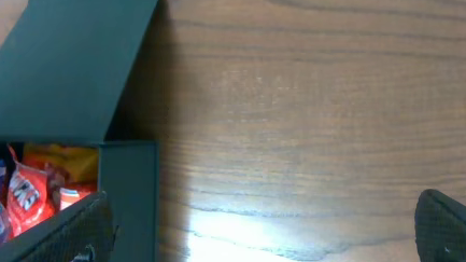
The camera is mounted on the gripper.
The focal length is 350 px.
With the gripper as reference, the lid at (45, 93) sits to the left.
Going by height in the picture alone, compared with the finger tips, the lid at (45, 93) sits higher.
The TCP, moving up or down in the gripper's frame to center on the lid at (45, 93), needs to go 7 centimeters down.
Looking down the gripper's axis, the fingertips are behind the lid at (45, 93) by 23 centimeters.
